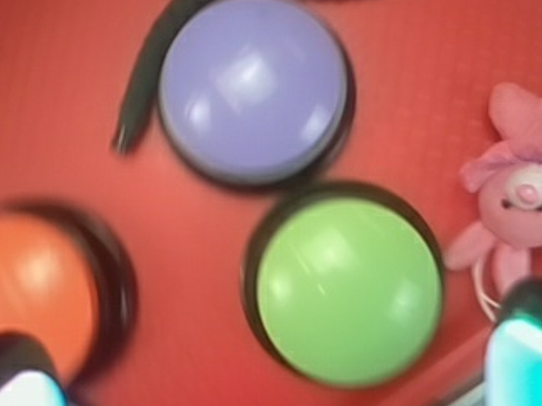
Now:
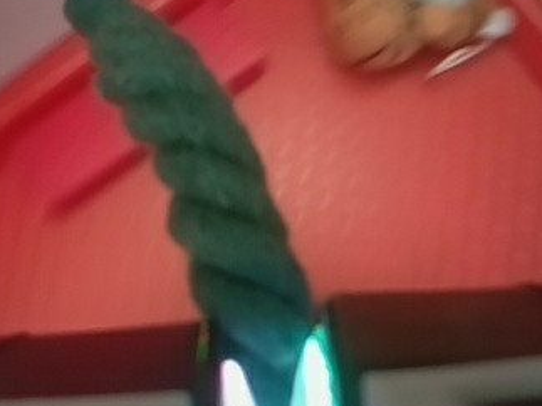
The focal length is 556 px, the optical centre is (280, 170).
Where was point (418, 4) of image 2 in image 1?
out of view
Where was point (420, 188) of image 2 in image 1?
out of view
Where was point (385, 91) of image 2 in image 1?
out of view
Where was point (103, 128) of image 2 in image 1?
out of view
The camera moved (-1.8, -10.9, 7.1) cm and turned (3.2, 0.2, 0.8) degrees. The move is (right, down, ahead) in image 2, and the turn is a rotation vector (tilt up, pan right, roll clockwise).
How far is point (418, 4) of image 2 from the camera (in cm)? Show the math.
In image 1: out of view, so can't triangulate
Estimated depth ≈ 18.2 cm
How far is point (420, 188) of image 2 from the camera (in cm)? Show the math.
In image 1: out of view, so can't triangulate
Estimated depth ≈ 19.5 cm
